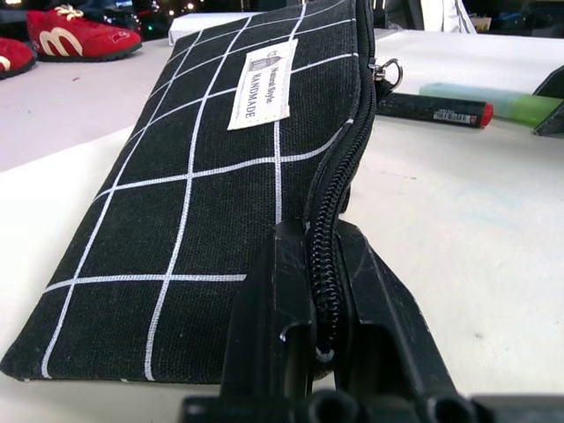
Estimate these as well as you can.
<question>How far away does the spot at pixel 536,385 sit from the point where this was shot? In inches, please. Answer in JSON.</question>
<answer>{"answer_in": 4.2}</answer>
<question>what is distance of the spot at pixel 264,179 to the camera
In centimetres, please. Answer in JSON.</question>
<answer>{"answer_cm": 11.6}</answer>
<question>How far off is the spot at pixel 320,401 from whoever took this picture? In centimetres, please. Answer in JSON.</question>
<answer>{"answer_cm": 5.0}</answer>
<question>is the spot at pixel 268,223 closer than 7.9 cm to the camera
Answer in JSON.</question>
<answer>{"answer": false}</answer>
